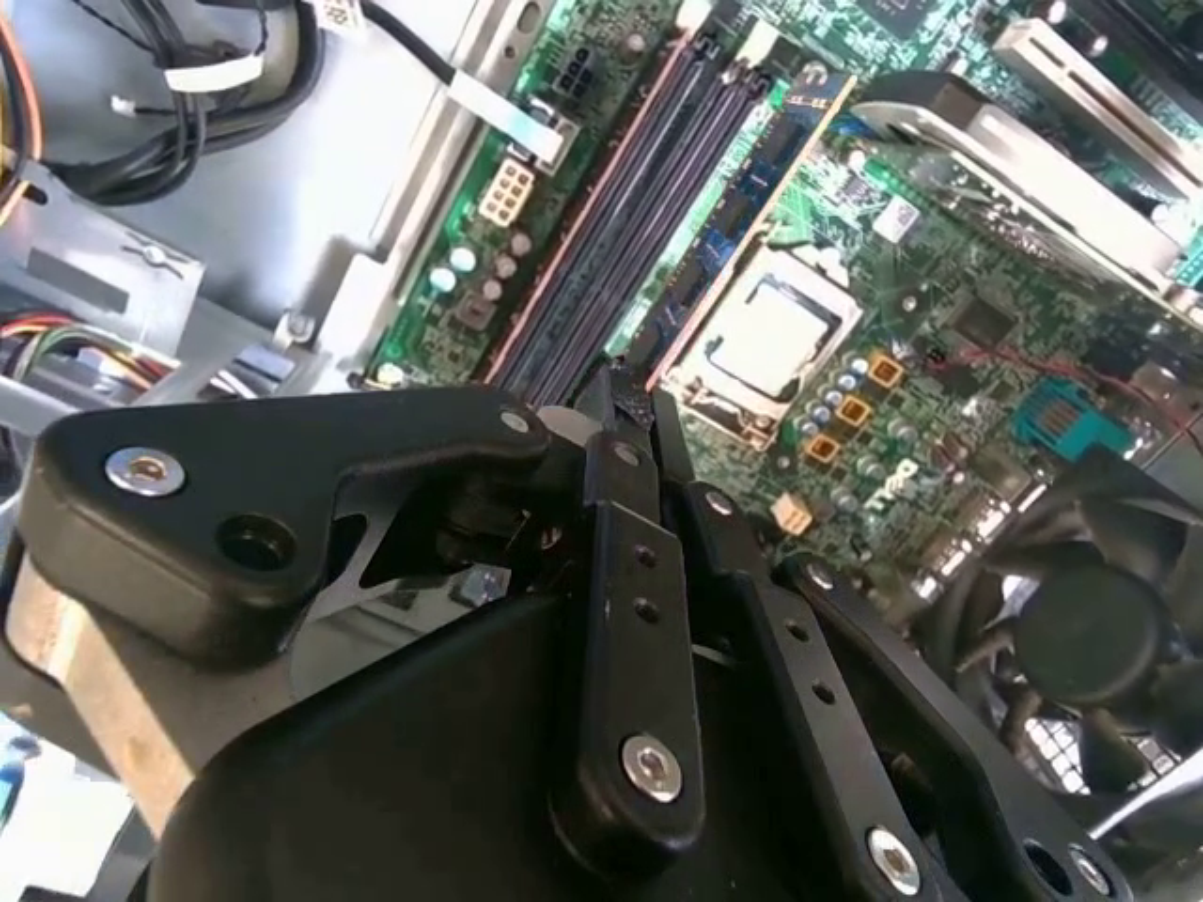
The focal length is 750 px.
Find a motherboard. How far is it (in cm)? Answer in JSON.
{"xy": [895, 252], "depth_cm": 25.9}
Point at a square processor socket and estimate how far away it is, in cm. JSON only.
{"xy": [779, 324], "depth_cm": 26.3}
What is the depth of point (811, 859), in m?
0.065
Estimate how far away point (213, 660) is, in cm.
6.6
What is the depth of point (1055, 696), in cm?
21.4
